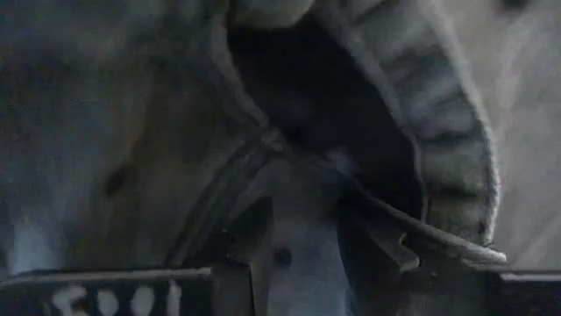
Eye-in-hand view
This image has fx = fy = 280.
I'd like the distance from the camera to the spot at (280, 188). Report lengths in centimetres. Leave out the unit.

9.7

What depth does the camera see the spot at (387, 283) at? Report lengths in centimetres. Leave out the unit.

6.7

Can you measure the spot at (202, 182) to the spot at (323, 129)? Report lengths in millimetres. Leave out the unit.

44

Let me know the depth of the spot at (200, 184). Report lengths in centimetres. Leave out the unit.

9.4

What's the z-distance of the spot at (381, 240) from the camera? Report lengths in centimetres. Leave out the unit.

7.2

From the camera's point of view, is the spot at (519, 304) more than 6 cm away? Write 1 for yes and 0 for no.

0

